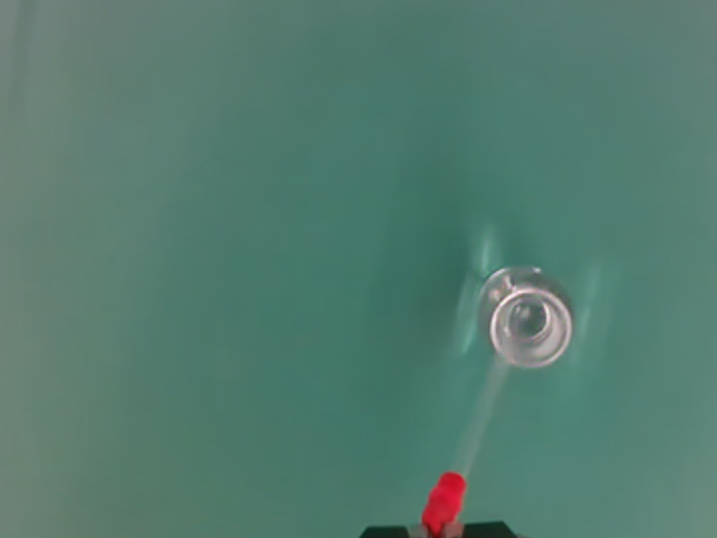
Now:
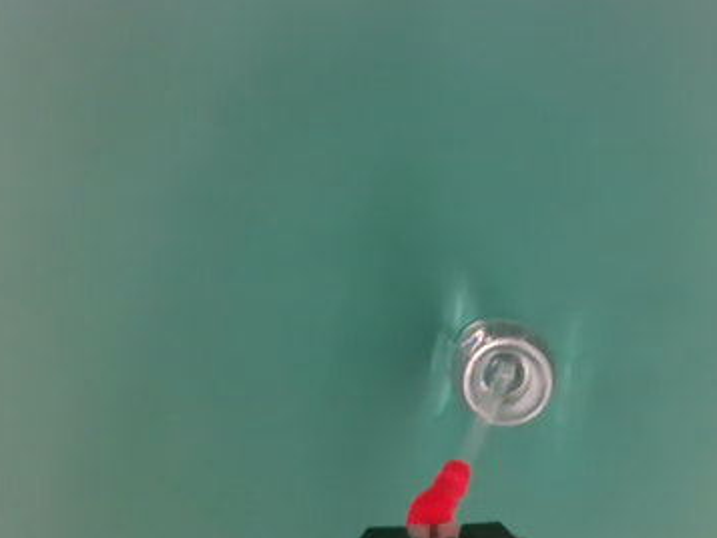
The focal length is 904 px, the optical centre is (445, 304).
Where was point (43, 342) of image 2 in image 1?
[101, 275]
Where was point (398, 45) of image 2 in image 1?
[435, 0]
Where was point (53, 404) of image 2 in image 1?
[111, 332]
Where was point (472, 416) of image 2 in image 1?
[494, 360]
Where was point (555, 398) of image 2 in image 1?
[574, 343]
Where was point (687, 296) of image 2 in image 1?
[701, 247]
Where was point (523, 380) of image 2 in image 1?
[544, 325]
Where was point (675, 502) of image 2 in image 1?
[680, 438]
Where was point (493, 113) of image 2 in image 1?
[524, 69]
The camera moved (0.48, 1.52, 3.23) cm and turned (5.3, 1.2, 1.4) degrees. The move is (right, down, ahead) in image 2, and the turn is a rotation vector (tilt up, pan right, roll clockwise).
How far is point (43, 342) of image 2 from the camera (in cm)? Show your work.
Match in image 1: (101, 275)
Lens distortion: small
Without the rotation = (101, 275) rotated by (-5.3, -1.2, -1.4) degrees = (79, 368)
Disparity in x = 79 - 43 = 36 px
Pixels from centre = 79 - 445 = -366 px
Depth = (focal length × move right - pixels from centre × move ahead) / disparity = (904 × 0.48 - (-366) × 3.23) / 36 = (433.92 - (-1182.18)) / 36 = 1616.1 / 36 = 44.9 cm
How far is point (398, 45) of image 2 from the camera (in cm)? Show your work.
Match in image 1: (435, 0)
Lens distortion: small
Without the rotation = (435, 0) rotated by (-5.3, -1.2, -1.4) degrees = (410, 91)
Disparity in y = 91 - 45 = 46 px
Pixels from centre = 91 - 304 = -213 px
Depth = (focal length × move down - pixels from centre × move ahead) / disparity = (904 × 1.52 - (-213) × 3.23) / 46 = (1374.08 - (-687.99)) / 46 = 2062.07 / 46 = 44.8 cm
